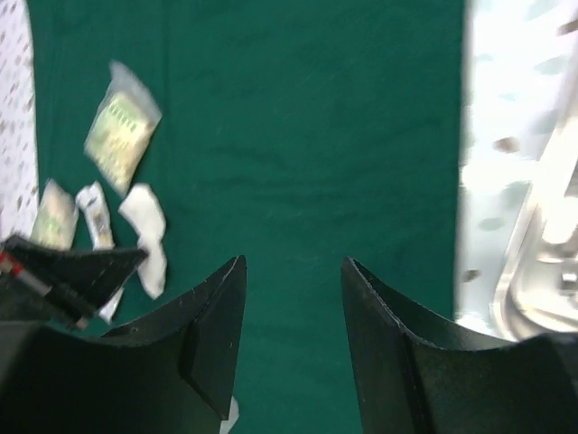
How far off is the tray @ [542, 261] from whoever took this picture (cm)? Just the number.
20.7
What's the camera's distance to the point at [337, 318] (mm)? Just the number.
280
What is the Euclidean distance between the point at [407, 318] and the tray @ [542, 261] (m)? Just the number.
0.172
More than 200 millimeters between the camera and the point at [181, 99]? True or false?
true
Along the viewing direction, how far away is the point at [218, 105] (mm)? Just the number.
333
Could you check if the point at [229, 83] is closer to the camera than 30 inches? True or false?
true
